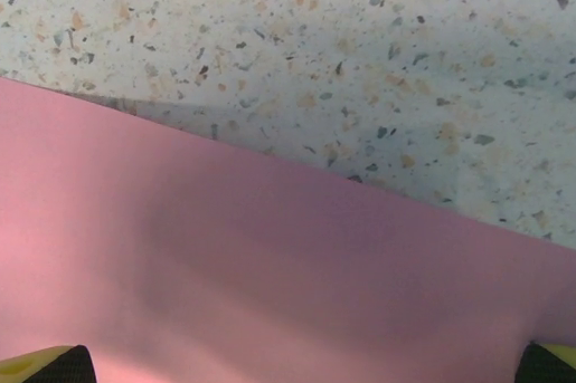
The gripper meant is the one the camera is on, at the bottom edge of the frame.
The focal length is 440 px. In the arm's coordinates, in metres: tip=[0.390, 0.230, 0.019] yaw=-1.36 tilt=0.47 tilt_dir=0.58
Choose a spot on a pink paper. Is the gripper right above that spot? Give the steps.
Pink paper: pixel (275, 313)
Where the gripper would land: (311, 352)
Gap right in the picture ≈ -0.008 m
Gap up in the picture ≈ 0.009 m
Picture right, in the arm's axes = (cos(yaw), sin(yaw)) = (cos(-1.36), sin(-1.36)) = (0.209, -0.978)
Picture up, in the arm's axes = (-sin(yaw), cos(yaw)) = (0.978, 0.209)
Move = gap right · picture right + gap up · picture up = -0.008 · (0.209, -0.978) + 0.009 · (0.978, 0.209) = (0.007, 0.010) m
New position = tip + move = (0.390, 0.230) + (0.007, 0.010) = (0.397, 0.240) m
Length of the move = √(0.007² + 0.010²) = 0.012 m
Lined up (within 0.02 m)? 0.012 < 0.02, so yes
